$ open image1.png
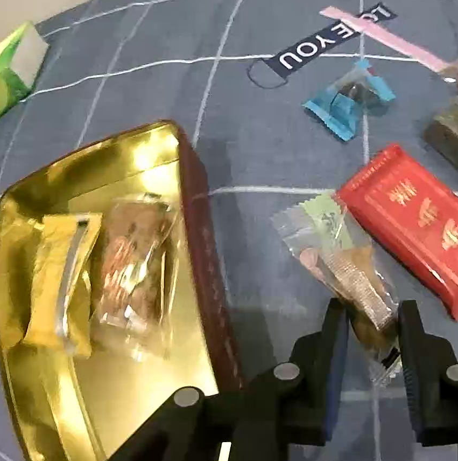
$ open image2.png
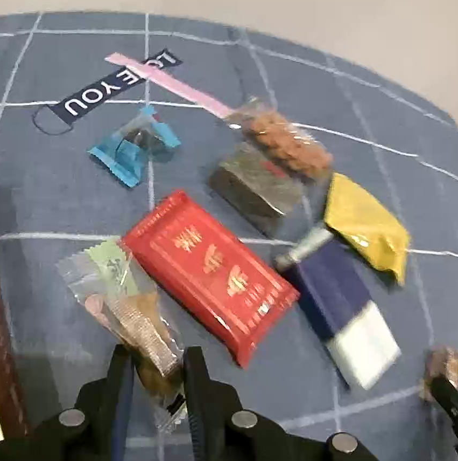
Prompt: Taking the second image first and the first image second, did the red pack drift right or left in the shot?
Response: right

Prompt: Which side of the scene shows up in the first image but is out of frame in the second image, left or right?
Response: left

